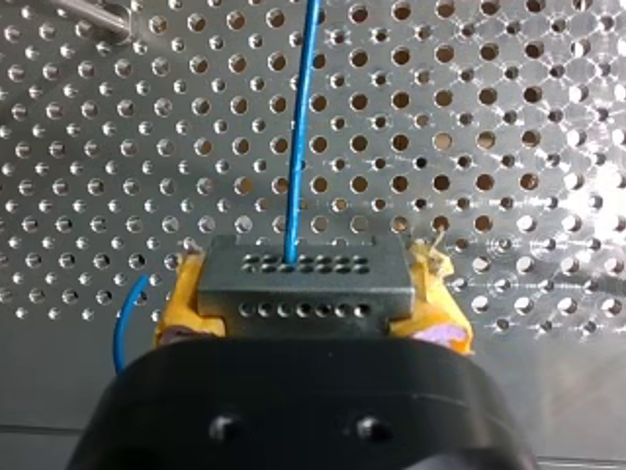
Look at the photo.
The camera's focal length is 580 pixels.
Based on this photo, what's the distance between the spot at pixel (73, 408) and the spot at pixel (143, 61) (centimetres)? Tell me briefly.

approx 19.7 cm

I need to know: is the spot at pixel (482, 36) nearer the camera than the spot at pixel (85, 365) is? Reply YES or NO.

YES

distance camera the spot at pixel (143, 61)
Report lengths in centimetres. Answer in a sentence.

The spot at pixel (143, 61) sits about 29.8 cm away.

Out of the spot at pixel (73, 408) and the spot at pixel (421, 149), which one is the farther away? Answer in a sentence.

The spot at pixel (73, 408) is more distant.

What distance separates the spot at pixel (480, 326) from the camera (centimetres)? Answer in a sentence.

It's 29.4 cm away.

